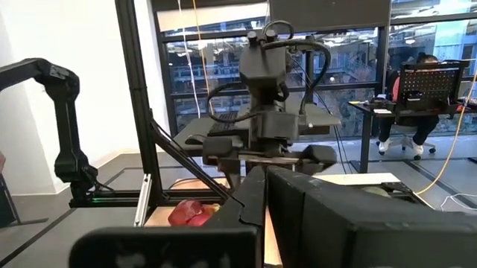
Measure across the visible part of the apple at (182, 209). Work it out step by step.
Physical span ≈ 4.8 cm
Edge pixels: (178, 204), (190, 219)
Apparent span = √((190 - 178)² + (219 - 204)²) = 19 px
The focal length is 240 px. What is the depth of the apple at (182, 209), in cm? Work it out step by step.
Depth = focal length · physical span / apparent span = 240 · 4.8 / 19 = 60.6 cm
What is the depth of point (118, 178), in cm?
295.3
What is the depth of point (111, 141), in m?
3.273
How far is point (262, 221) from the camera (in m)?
0.063
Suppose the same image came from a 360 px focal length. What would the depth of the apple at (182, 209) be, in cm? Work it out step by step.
Depth = focal length · physical span / apparent span = 360 · 4.8 / 19 = 90.9 cm
